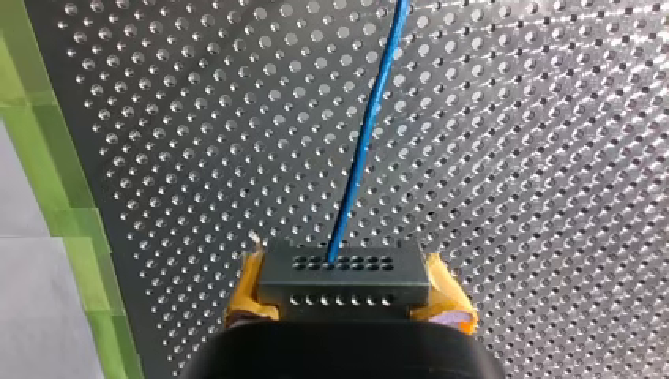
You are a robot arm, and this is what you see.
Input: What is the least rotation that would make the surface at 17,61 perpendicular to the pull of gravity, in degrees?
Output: 1
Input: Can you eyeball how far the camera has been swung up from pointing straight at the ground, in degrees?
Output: 22
